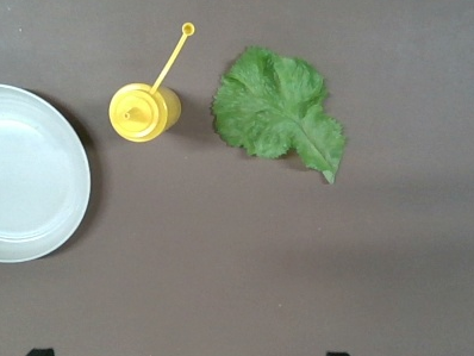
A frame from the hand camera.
Planning a pinch grasp: is the lettuce leaf at (267, 110) narrower than the 300 millimetres finger gap?
Answer: yes
Guess how far the yellow squeeze bottle at (143, 110) is from the lens. Roughly is fine. Say it as you would aloud.
Answer: three hundred sixty-two millimetres
Camera-to-lettuce leaf at (267, 110) range? Roughly is fine. Say it as you would aloud.
Answer: four hundred ninety-eight millimetres
If you stretched a string from the yellow squeeze bottle at (143, 110) straight to the lettuce leaf at (267, 110), how long would it be? Roughly is fine. Say it as you would aloud.
Answer: one hundred seventy-six millimetres
